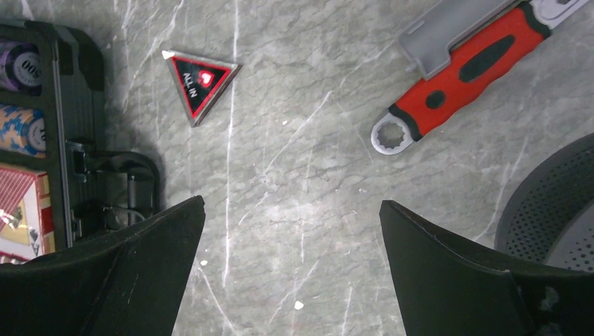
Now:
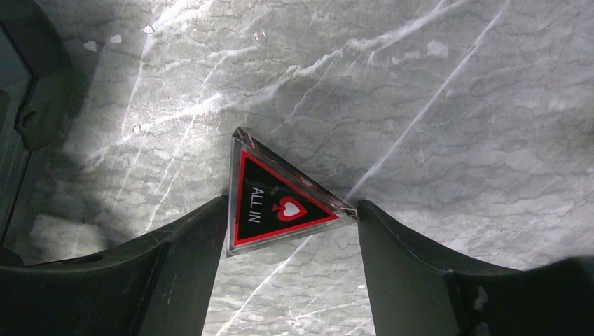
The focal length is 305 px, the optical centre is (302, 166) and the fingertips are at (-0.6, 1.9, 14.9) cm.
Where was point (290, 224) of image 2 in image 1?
[211, 87]
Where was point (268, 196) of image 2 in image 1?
[193, 75]
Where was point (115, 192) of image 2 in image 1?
[137, 118]
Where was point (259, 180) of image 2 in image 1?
[186, 70]
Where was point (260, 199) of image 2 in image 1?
[190, 80]
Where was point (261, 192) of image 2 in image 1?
[189, 75]
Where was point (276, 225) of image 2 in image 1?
[205, 92]
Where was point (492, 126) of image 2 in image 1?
out of view
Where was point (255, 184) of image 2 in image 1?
[184, 72]
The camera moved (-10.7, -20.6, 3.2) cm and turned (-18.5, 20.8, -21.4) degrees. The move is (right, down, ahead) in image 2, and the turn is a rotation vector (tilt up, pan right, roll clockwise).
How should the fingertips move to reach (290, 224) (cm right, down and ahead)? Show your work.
Match in image 1: (211, 87)
Lens distortion: small
With the camera's turn undone = (211, 87) rotated by (18.5, -20.8, 21.4) degrees = (113, -130)
Disparity in y = -130 - 224 = -354 px
Pixels from centre = -130 - 166 = -296 px
Depth = (focal length × move down - pixels from centre × move ahead) / disparity = (305 × (-20.6) - (-296) × 3.2) / (-354) = (-6283 - (-947.2)) / (-354) = -5335.8 / (-354) = 15.1 cm
Right of the camera = (x - centre x) × depth / focal length = (290 - 302) × 15.1 / 305 = -0.6 cm
Down from the camera = (y - centre y) × depth / focal length = (224 - 166) × 15.1 / 305 = 2.9 cm
Offset = (right, down, depth) - fingertips = (-0.6, 2.9, 15.1) - (-0.6, 1.9, 14.9) = (0.0, 1.0, 0.2) cm
Between the fingers? yes
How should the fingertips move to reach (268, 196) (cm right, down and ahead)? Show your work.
Match in image 1: (193, 75)
Lens distortion: small
With the camera's turn undone = (193, 75) rotated by (18.5, -20.8, 21.4) degrees = (88, -168)
Disparity in y = -168 - 196 = -364 px
Pixels from centre = -168 - 166 = -334 px
Depth = (focal length × move down - pixels from centre × move ahead) / disparity = (305 × (-20.6) - (-334) × 3.2) / (-364) = (-6283 - (-1068.8)) / (-364) = -5214.2 / (-364) = 14.3 cm
Right of the camera = (x - centre x) × depth / focal length = (268 - 302) × 14.3 / 305 = -1.6 cm
Down from the camera = (y - centre y) × depth / focal length = (196 - 166) × 14.3 / 305 = 1.4 cm
Offset = (right, down, depth) - fingertips = (-1.6, 1.4, 14.3) - (-0.6, 1.9, 14.9) = (-1.0, -0.5, -0.6) cm
Between the fingers? yes
